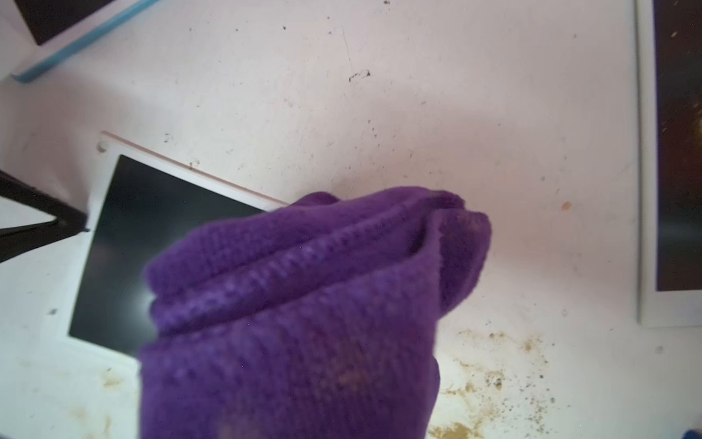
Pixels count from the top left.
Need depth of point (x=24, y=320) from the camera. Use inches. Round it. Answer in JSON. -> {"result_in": 7}
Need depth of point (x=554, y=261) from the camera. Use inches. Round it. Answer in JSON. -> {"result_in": 9}
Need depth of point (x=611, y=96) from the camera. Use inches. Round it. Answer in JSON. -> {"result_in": 9}
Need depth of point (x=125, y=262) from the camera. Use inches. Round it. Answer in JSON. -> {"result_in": 8}
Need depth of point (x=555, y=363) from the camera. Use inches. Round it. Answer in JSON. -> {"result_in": 9}
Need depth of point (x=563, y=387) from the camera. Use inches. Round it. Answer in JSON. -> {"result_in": 9}
